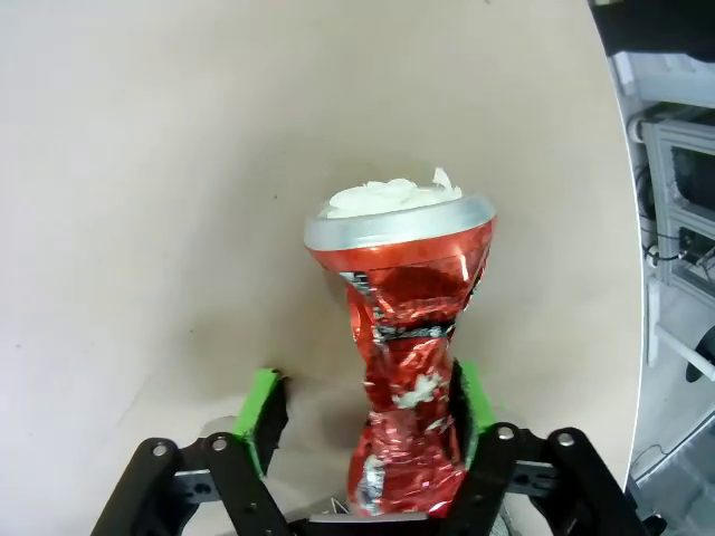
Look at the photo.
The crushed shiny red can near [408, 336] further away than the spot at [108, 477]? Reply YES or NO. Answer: NO
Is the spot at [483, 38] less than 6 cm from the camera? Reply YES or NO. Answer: NO
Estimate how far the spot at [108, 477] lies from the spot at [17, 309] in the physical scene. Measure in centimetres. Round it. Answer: 10 cm
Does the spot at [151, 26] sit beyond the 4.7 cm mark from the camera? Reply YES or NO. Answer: YES
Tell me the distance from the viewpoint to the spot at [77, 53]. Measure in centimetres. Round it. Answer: 9 cm
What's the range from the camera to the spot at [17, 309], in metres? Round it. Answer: 0.12 m
